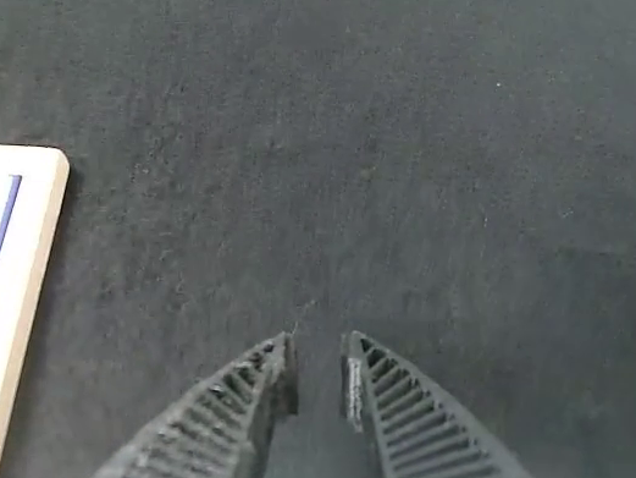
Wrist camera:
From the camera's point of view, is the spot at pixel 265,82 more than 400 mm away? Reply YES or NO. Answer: NO
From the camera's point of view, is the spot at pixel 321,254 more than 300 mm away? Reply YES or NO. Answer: NO
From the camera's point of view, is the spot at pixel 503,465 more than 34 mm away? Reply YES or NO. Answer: YES
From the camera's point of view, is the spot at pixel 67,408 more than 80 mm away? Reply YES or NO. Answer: YES
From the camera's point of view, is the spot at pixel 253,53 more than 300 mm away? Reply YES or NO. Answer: NO
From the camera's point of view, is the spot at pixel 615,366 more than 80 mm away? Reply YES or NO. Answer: YES
